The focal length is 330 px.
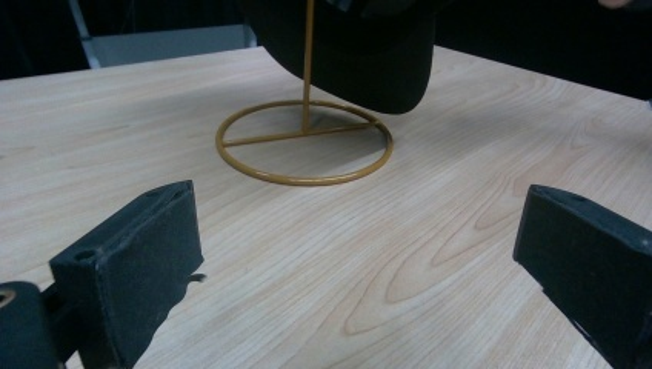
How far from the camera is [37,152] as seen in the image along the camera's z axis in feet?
0.888

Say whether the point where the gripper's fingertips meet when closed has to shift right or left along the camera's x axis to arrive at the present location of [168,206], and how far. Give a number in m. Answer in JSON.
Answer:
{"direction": "left", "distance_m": 0.047}

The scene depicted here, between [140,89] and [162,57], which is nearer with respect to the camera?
[140,89]

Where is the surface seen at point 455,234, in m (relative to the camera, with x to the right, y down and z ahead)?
(0.083, 0.032, 0.214)

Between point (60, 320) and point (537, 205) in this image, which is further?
point (537, 205)

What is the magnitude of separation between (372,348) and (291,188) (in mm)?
129

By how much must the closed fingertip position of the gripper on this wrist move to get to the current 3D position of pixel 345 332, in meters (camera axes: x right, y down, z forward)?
(-0.001, 0.062, 0.042)

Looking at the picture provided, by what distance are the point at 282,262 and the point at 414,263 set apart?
0.076 meters

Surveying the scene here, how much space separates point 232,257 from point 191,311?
0.037 metres

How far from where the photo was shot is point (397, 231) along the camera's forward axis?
21.4 cm

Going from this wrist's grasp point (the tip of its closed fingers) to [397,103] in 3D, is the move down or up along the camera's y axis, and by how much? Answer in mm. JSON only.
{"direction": "up", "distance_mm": 78}

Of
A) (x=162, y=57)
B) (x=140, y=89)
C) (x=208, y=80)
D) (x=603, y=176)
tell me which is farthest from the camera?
(x=162, y=57)

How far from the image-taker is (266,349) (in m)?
0.147

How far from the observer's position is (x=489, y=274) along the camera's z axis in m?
0.188

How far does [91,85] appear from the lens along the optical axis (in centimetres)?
39.8

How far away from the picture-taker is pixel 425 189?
252mm

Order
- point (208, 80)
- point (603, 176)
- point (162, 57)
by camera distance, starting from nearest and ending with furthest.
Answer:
1. point (603, 176)
2. point (208, 80)
3. point (162, 57)

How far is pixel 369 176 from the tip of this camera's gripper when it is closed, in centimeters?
15.4

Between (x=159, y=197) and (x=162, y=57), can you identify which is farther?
(x=162, y=57)

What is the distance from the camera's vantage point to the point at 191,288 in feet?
0.563

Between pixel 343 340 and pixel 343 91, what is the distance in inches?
8.60

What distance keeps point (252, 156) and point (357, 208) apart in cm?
10.4

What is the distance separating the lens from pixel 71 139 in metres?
0.292

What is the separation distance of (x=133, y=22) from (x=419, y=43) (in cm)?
189.9

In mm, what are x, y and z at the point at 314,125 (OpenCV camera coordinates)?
(-12, -59, 333)

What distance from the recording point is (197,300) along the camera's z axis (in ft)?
0.544

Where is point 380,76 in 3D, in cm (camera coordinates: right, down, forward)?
(4.3, -8.5, 26.2)
